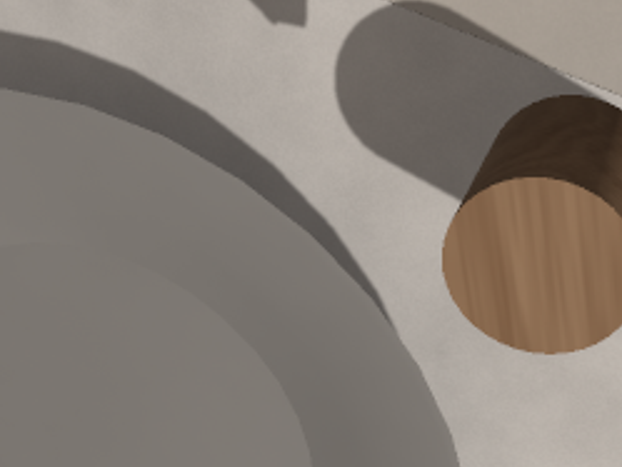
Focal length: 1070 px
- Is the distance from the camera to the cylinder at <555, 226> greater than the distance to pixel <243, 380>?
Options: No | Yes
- No
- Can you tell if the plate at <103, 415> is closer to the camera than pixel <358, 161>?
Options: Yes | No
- No
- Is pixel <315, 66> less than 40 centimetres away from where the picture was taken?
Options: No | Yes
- Yes
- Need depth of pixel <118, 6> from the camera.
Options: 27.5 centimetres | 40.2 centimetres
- 27.5 centimetres
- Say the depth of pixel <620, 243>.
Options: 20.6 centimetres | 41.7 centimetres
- 20.6 centimetres
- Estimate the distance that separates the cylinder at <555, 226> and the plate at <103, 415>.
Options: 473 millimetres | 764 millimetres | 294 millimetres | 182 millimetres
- 182 millimetres
